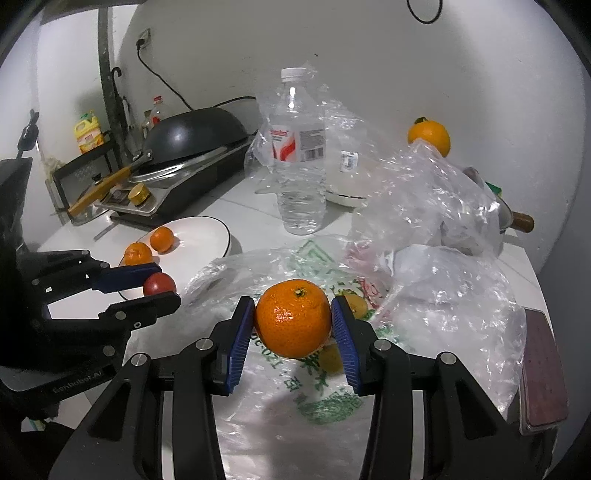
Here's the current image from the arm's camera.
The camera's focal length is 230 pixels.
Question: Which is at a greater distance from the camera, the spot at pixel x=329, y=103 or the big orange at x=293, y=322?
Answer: spot at pixel x=329, y=103

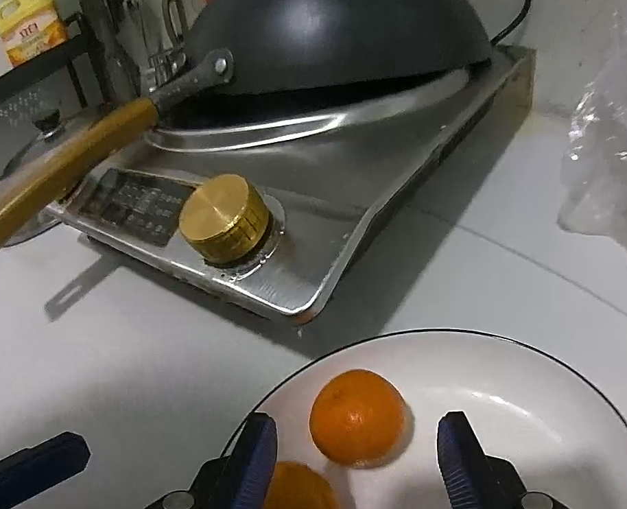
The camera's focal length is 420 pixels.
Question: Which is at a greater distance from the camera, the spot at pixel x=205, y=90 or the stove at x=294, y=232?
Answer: spot at pixel x=205, y=90

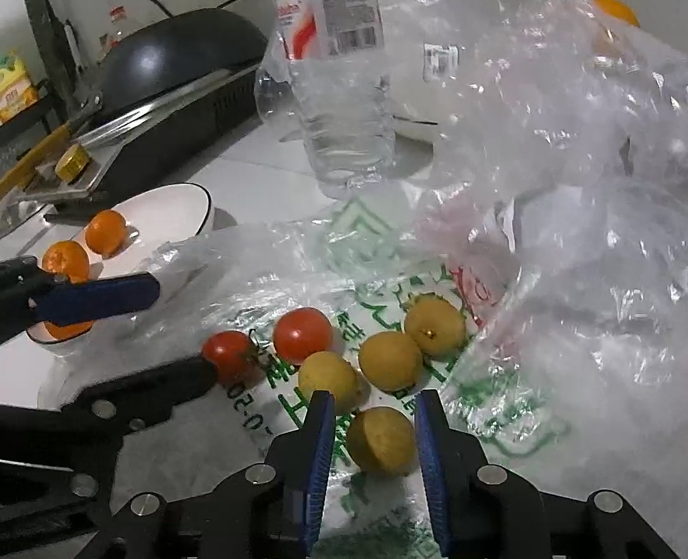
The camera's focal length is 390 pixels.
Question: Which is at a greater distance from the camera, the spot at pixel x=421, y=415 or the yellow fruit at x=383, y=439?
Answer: yellow fruit at x=383, y=439

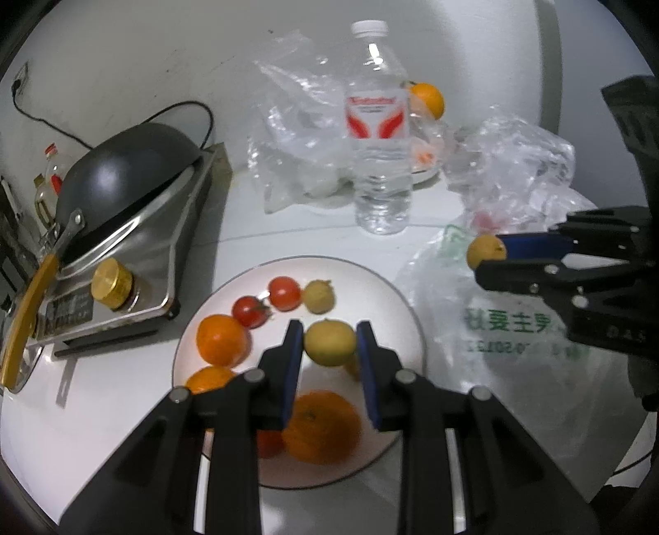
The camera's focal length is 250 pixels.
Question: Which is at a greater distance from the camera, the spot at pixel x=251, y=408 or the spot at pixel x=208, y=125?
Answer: spot at pixel x=208, y=125

